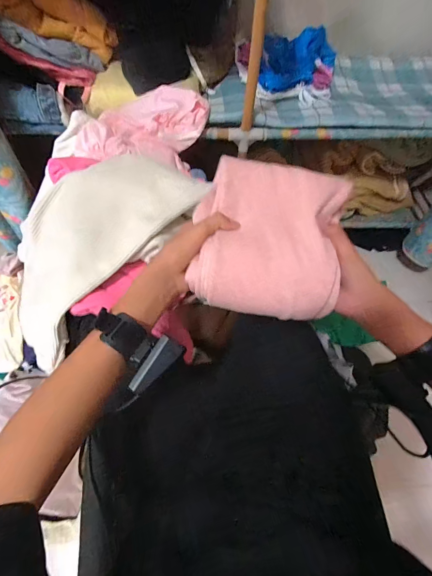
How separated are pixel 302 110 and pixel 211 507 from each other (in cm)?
89.0

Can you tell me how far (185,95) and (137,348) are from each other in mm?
669

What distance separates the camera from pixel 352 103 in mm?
842

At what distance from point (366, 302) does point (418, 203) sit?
1.148 metres

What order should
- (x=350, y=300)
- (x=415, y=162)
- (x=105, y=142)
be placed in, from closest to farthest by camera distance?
(x=350, y=300) < (x=105, y=142) < (x=415, y=162)

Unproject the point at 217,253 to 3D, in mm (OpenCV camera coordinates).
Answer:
(2, -39, 331)

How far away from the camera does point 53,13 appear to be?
2.081 feet

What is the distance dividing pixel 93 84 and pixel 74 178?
0.345 meters

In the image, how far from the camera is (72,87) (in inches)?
28.00

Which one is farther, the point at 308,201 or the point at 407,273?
the point at 407,273

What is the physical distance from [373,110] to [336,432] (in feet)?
2.768

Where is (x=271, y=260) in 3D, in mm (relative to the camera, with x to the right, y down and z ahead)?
(63, -31, 326)

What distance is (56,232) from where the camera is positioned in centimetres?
55.8

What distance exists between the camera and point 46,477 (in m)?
0.249

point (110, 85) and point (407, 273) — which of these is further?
point (407, 273)

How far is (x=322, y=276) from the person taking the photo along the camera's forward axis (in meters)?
0.319

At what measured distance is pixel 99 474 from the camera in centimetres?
45.0

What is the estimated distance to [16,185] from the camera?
2.382ft

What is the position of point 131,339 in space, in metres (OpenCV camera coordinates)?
(-0.090, 0.055, 0.310)

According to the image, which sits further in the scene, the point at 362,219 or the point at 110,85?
the point at 362,219

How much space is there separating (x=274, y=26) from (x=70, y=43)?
66.4 centimetres

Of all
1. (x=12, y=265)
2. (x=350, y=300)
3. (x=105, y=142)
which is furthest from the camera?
(x=12, y=265)

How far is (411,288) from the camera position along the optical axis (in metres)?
1.229
